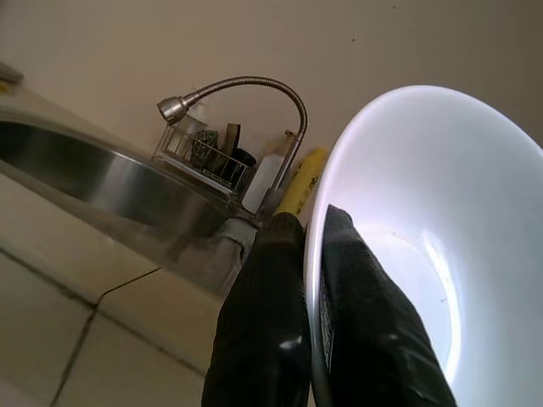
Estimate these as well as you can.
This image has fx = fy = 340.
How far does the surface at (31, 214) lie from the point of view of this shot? ~0.25 meters
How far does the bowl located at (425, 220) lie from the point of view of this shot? ~0.15 meters
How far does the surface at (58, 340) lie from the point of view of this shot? ~0.20 meters
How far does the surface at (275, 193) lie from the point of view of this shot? ~0.68 meters
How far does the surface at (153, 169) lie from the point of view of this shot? ~0.69 meters
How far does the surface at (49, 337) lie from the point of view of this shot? ~0.20 meters
